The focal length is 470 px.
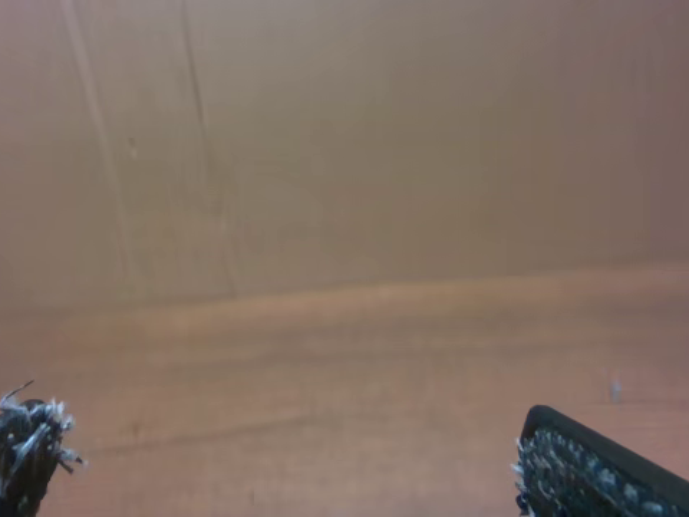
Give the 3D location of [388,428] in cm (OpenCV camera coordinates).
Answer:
(3.5, 14.0, 38.8)

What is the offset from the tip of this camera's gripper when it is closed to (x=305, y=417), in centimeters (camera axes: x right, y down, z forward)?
(-2.5, 10.5, 31.4)

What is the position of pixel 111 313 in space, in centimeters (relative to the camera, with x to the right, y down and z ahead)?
(-33.7, 8.0, 64.2)

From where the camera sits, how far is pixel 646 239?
62.7cm

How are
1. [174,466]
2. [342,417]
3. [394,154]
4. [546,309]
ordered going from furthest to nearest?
[394,154] → [546,309] → [342,417] → [174,466]

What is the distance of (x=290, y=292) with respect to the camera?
0.65m

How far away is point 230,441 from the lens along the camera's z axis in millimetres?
387

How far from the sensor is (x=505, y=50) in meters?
0.54

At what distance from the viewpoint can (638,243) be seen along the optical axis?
63.0 centimetres

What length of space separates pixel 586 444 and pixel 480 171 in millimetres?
545

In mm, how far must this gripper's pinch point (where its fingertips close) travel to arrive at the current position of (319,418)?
328

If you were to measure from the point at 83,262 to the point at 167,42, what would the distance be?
1.070ft

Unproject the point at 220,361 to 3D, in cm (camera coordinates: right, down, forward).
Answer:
(-13.8, 11.4, 50.5)

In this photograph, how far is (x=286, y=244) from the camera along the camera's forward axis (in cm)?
62.6

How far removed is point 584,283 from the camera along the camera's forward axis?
587 mm

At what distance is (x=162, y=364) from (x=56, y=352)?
0.540 ft

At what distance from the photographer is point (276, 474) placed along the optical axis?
35.1 cm

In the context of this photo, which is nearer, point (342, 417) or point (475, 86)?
point (342, 417)

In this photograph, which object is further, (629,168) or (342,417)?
(629,168)

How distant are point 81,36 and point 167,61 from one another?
10.8 cm

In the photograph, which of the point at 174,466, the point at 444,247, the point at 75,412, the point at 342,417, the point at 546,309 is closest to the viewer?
the point at 174,466

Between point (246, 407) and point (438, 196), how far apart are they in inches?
13.75

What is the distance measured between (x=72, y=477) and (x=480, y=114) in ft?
1.84

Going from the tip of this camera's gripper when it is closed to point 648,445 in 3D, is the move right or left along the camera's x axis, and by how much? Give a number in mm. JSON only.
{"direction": "right", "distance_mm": 224}

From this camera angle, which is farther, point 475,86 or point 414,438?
point 475,86

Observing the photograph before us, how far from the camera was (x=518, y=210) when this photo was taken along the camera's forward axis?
2.007ft

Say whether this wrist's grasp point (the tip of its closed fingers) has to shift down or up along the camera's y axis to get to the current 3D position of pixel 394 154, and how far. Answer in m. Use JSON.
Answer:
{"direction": "up", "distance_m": 0.163}
